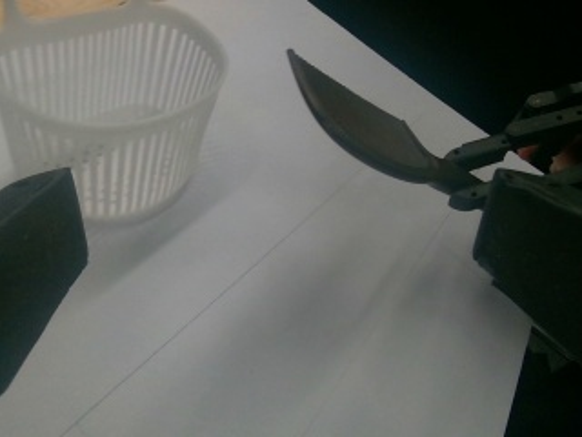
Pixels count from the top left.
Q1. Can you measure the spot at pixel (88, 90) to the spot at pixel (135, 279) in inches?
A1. 5.4 in

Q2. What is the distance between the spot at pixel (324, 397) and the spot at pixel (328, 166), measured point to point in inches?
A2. 8.2 in

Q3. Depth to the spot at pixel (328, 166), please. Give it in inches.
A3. 14.9 in

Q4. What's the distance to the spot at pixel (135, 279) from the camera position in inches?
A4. 9.4 in

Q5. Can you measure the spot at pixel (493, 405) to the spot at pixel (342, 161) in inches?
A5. 9.2 in

